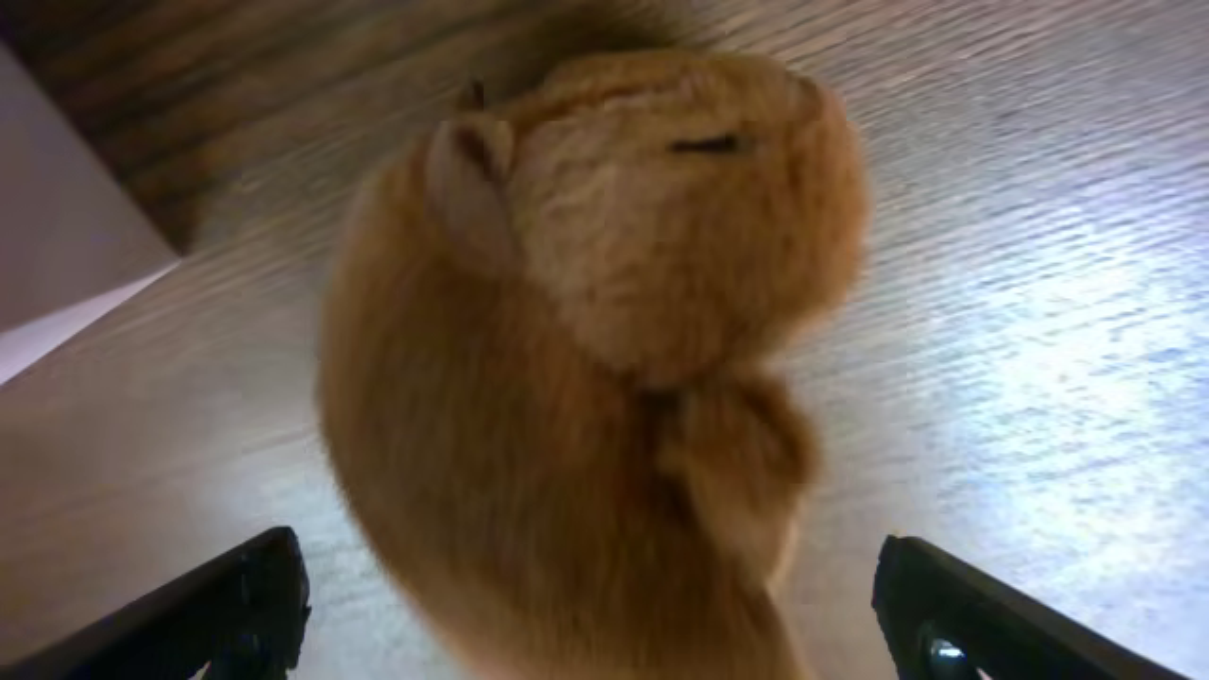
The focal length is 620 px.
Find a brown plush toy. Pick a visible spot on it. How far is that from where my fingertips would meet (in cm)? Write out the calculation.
Where the fingertips would meet: pixel (597, 562), depth ≈ 9.5 cm
Brown plush toy: pixel (601, 246), depth ≈ 7.8 cm
Ahead = object depth − fingertip depth = 7.8 − 9.5 = -1.7 cm
Right of the fingertips ≈ 0.1 cm
Down from the fingertips ≈ -4.6 cm
Distance = √(ahead² + right² + down²) = √((-1.7)² + 0.1² + (-4.6)²) = 4.9 cm
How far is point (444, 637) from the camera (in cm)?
10.0
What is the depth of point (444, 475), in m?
0.088
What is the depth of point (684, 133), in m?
0.077
